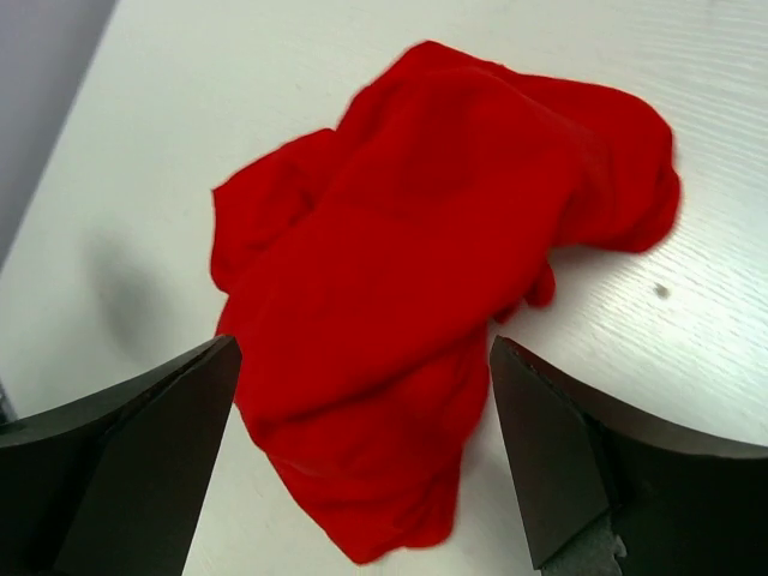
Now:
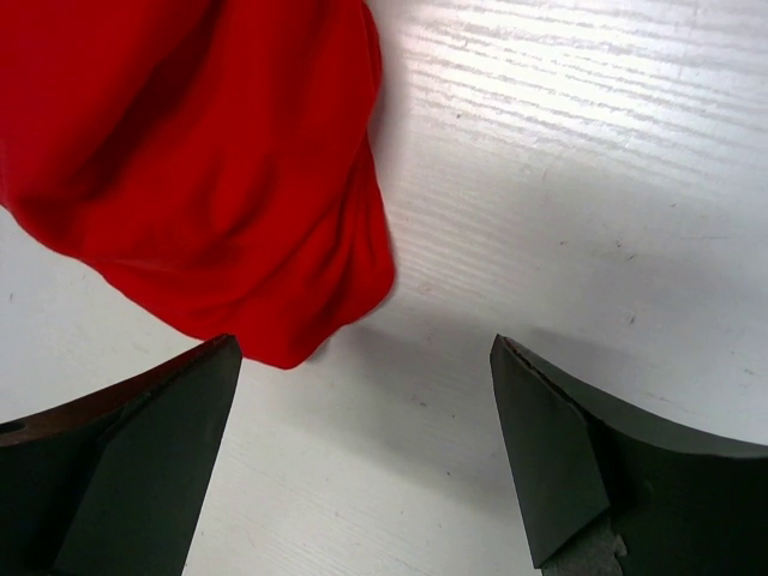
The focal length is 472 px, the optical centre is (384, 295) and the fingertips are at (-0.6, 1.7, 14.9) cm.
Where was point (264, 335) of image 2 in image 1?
[353, 533]
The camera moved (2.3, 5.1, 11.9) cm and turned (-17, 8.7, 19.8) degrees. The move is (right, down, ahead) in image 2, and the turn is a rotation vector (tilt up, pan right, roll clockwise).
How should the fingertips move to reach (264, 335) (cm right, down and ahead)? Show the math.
Same point in image 1: (353, 533)
Lens distortion: small
With the camera's turn undone = (353, 533) rotated by (17, -8.7, -19.8) degrees = (341, 388)
Parallax in x = 341 - 264 = 77 px
Pixels from centre = 341 - 384 = -43 px
Depth = (focal length * move right - pixels from centre * move ahead) / parallax = (472 * 2.3 - (-43) * 11.9) / 77 = (1085.6 - (-511.7)) / 77 = 1597.3 / 77 = 20.7 cm
Right of the camera = (x - centre x) * depth / focal length = (264 - 384) * 20.7 / 472 = -5.3 cm
Down from the camera = (y - centre y) * depth / focal length = (335 - 295) * 20.7 / 472 = 1.8 cm
Offset = (right, down, depth) - fingertips = (-5.3, 1.8, 20.7) - (-0.6, 1.7, 14.9) = (-4.7, 0.1, 5.8) cm
Between the fingers? no
